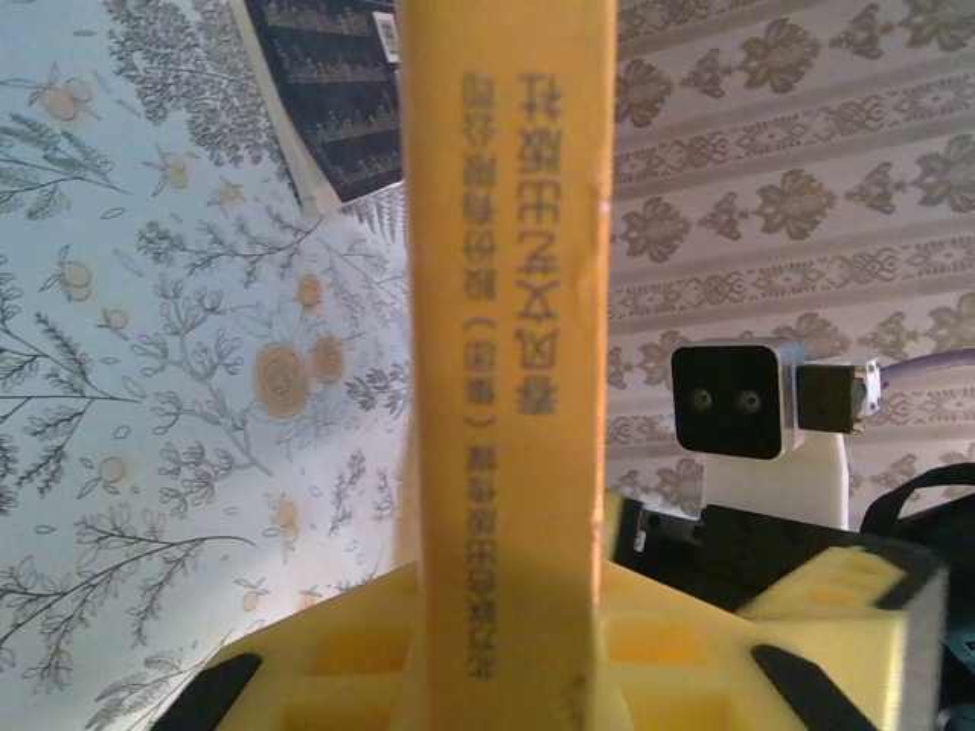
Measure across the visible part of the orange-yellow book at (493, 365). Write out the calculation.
True size ≈ 1.6 cm
Endpoints: (416, 365), (602, 365)
Size in pixels = 602 - 416 = 186 px
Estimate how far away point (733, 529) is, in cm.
20.4
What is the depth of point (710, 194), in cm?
60.1
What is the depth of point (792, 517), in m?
0.207
